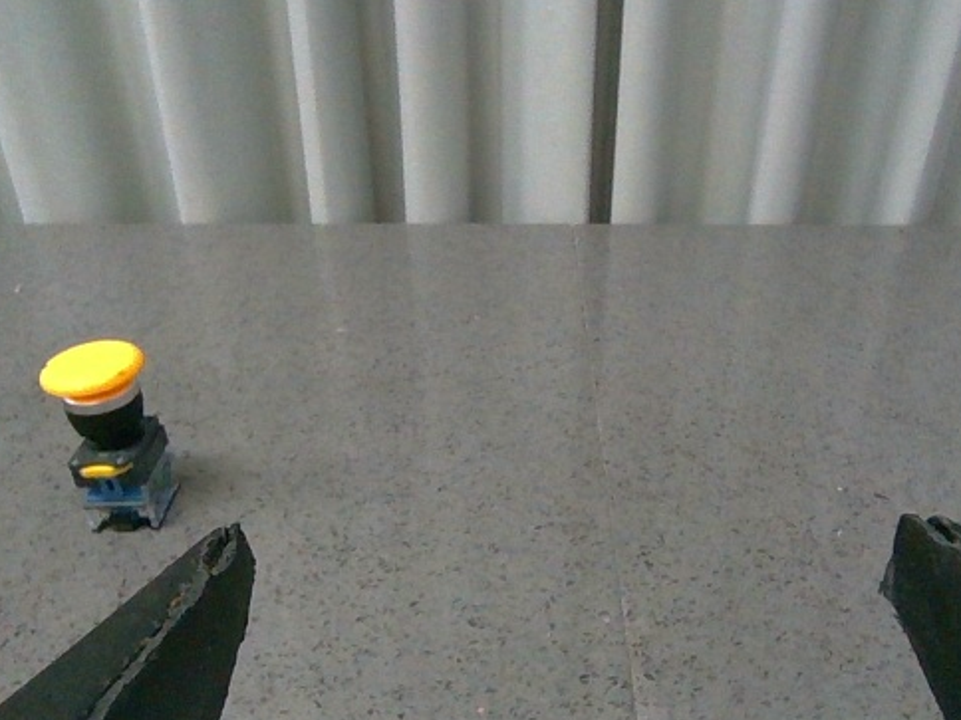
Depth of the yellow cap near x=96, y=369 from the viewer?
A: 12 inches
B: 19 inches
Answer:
A
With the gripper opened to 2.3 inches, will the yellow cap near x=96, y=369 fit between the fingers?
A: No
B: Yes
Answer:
B
